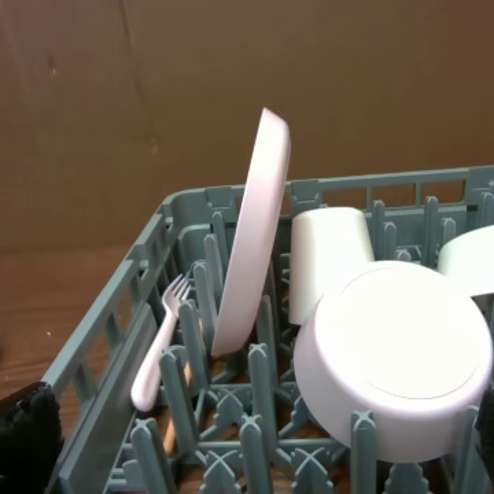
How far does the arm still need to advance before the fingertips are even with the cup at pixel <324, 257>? 217mm.
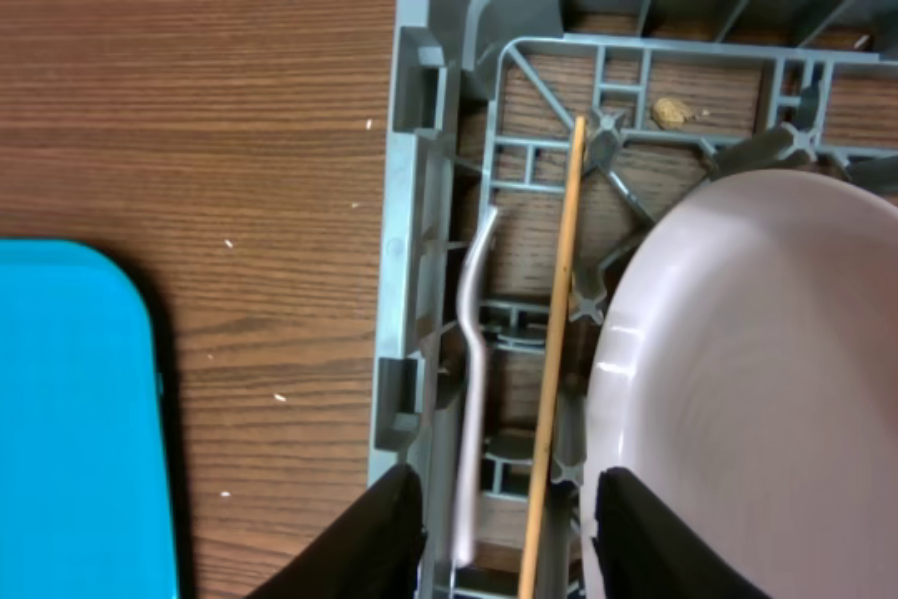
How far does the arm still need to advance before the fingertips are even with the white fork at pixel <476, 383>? 124mm.
